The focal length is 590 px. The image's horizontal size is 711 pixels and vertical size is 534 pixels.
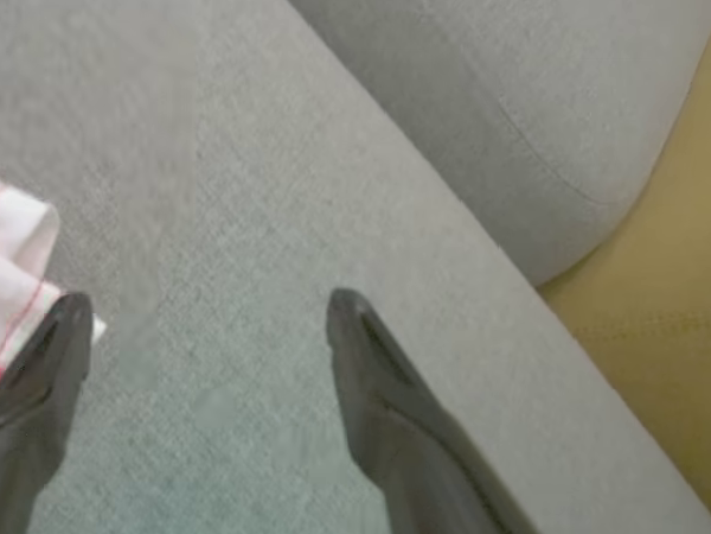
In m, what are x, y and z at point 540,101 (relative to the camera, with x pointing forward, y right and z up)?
(0.385, 0.106, 0.098)

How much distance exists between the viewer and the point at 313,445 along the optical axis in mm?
191

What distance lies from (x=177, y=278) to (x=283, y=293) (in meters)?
0.041

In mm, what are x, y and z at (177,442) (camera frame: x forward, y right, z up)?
(161, -50, -50)

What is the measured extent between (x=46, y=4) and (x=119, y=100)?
0.045 metres

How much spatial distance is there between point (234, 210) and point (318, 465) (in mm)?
90

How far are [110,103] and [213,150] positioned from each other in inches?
1.61

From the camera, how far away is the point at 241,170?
0.215m

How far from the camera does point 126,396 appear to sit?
15.6cm

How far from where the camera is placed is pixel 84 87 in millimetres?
184

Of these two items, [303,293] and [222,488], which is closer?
[222,488]

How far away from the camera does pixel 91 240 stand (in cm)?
16.6

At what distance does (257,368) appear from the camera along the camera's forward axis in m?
0.188

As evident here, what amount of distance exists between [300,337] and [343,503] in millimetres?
54

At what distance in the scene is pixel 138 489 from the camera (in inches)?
5.88

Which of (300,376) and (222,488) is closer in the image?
(222,488)

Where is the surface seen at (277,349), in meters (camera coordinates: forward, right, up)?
(0.196, -0.026, -0.028)

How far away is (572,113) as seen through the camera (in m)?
0.396

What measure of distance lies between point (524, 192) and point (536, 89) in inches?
2.41

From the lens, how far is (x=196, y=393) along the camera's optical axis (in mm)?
171
